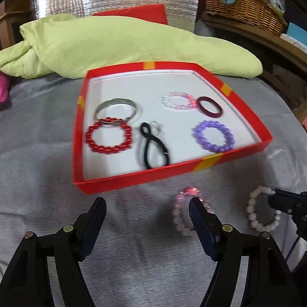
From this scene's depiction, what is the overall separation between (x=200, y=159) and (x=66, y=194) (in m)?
0.148

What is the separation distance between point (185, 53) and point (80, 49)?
261 mm

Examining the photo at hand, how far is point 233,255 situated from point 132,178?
105 mm

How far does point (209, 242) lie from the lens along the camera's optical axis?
6.8 centimetres

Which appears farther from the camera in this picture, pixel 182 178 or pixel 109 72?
pixel 109 72

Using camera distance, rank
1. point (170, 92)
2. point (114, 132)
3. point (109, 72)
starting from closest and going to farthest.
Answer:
point (114, 132) < point (170, 92) < point (109, 72)

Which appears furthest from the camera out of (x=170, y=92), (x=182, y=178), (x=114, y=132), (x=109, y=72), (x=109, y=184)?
(x=109, y=72)

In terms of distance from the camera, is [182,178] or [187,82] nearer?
[182,178]

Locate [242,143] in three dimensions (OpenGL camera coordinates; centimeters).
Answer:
(13.3, 1.7, -18.9)

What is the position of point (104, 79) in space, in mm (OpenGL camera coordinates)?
(-106, 165, -280)

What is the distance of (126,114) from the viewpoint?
20.8 cm

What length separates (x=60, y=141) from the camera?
0.598 feet

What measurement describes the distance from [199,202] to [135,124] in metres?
0.135

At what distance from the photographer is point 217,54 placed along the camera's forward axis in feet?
1.038

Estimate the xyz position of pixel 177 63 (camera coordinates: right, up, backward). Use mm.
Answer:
(61, 222, -303)

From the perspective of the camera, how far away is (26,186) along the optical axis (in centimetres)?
13.3

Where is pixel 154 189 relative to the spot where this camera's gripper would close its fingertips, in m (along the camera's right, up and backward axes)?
(0.008, 0.005, -0.019)

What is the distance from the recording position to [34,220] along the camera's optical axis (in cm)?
11.0

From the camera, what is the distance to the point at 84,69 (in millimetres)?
286

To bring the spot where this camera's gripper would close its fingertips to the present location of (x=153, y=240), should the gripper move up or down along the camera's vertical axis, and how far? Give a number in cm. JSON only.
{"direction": "down", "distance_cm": 3.8}

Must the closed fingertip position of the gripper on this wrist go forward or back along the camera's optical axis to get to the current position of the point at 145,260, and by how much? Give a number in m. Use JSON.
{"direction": "back", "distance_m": 0.023}

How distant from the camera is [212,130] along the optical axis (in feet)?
0.645

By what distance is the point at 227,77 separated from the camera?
1.200 ft

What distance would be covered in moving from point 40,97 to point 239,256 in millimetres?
441

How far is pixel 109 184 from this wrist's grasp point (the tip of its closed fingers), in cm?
3.8

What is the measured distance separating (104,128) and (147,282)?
7.48 inches

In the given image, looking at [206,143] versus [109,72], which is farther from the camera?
[109,72]
